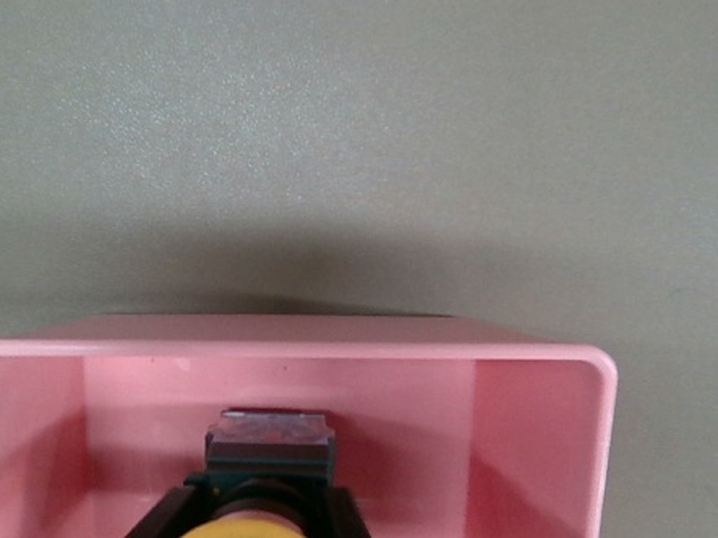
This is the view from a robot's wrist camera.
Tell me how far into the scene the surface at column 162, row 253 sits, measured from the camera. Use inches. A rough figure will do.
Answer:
8 in
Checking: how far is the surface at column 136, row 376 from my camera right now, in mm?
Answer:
195 mm
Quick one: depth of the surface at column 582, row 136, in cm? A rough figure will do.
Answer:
21 cm
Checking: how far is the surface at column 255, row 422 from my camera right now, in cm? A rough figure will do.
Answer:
18 cm
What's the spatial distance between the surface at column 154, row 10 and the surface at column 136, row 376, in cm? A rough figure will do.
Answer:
11 cm
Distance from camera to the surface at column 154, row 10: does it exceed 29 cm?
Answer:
no
